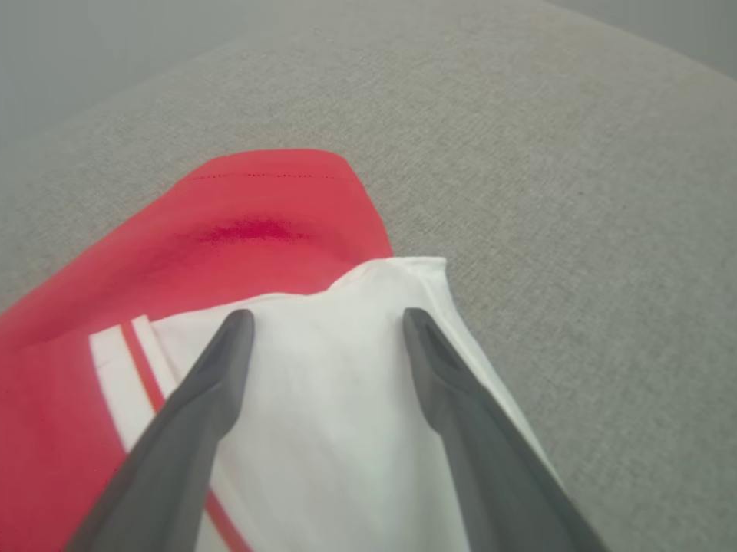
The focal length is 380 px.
[INFO] the surface at (x=331, y=165) camera distance: 16.5 cm
[INFO] the surface at (x=331, y=165) → the surface at (x=378, y=90) length: 8.8 cm
[INFO] range to the surface at (x=480, y=326): 13.9 cm
[INFO] the surface at (x=174, y=441) z-depth: 6.3 cm
[INFO] estimated 3D distance, the surface at (x=480, y=326) to the surface at (x=364, y=179): 8.5 cm
[INFO] the surface at (x=115, y=126) range from camera: 20.1 cm
[INFO] viewer distance to the surface at (x=320, y=381): 11.0 cm
[INFO] more remote of the surface at (x=378, y=90) and the surface at (x=364, y=179): The surface at (x=378, y=90)
